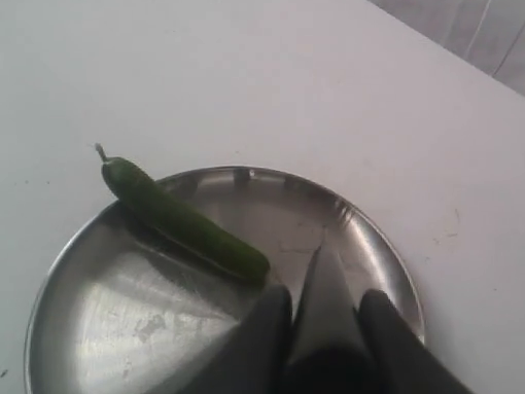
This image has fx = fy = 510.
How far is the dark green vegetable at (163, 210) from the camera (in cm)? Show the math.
True size ≈ 14.8 cm
Endpoints: (102, 167), (264, 280)
Size in pixels = √((264 - 102)² + (280 - 167)²) = 198 px
Distance from the camera = focal length × true size / size in pixels = 510 × 14.8 / 198 = 38.1 cm
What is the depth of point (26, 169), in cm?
42.4
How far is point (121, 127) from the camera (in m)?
0.467
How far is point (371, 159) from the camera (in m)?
0.479
